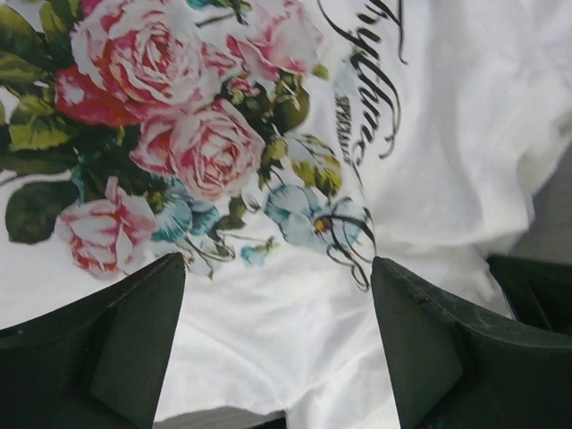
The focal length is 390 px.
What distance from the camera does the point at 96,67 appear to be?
20.0cm

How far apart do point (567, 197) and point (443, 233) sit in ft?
0.465

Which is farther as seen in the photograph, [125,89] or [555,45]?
[555,45]

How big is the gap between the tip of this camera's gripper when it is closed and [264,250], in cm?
11.2

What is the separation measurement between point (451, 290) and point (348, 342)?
93mm

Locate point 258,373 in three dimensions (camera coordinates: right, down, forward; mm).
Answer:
(-21, 120, 292)

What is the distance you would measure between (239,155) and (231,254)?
2.59 inches

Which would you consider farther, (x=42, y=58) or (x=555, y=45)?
(x=555, y=45)

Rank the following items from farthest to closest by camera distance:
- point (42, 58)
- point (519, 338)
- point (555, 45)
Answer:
1. point (555, 45)
2. point (42, 58)
3. point (519, 338)

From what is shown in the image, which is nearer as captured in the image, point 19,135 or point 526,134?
point 19,135

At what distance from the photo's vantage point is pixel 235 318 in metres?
0.266

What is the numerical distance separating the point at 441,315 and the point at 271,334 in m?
0.210

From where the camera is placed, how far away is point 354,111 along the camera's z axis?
0.816 feet

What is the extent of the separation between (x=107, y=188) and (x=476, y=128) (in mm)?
257

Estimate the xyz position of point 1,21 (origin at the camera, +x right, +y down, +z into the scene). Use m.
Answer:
(-0.137, -0.093, 0.183)

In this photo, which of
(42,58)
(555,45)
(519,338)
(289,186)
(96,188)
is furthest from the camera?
(555,45)

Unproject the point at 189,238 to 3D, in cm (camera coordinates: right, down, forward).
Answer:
(-6.1, 1.5, 24.4)

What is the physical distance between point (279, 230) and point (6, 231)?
0.158 m

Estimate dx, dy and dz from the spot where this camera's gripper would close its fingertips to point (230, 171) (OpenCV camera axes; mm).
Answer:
(-30, -46, 90)

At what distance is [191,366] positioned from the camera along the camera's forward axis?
0.884 ft

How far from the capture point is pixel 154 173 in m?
0.226

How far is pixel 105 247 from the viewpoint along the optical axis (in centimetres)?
23.1

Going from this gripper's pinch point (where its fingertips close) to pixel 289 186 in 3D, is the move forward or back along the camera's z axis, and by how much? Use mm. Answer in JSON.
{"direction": "forward", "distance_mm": 98}

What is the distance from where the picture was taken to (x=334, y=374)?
31.4 cm

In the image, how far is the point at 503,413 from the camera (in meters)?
0.062

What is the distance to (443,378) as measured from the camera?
8.3cm

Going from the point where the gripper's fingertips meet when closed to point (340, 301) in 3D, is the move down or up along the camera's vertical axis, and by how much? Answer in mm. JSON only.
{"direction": "down", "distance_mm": 45}
